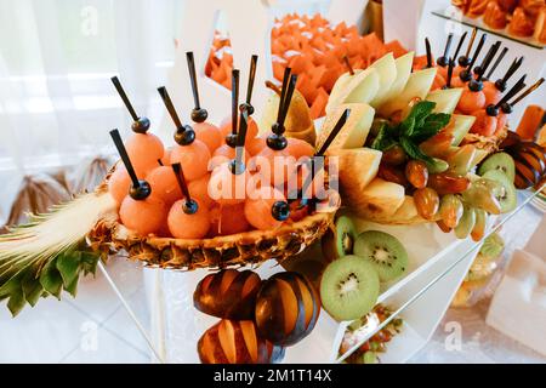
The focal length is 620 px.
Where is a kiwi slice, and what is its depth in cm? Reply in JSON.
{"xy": [350, 287], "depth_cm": 46.1}
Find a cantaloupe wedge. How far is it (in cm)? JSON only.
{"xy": [350, 127], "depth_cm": 47.3}
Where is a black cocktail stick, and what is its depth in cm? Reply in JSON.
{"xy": [280, 113], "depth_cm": 40.8}
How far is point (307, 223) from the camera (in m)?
0.433
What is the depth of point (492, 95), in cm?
58.1
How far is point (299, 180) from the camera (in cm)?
43.0
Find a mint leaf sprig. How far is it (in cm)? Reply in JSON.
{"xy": [413, 131], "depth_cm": 48.5}
